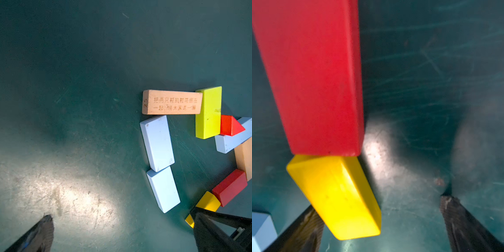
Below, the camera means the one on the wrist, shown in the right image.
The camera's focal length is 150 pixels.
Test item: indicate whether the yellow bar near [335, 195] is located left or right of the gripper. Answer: Left
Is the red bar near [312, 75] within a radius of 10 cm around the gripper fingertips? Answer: Yep
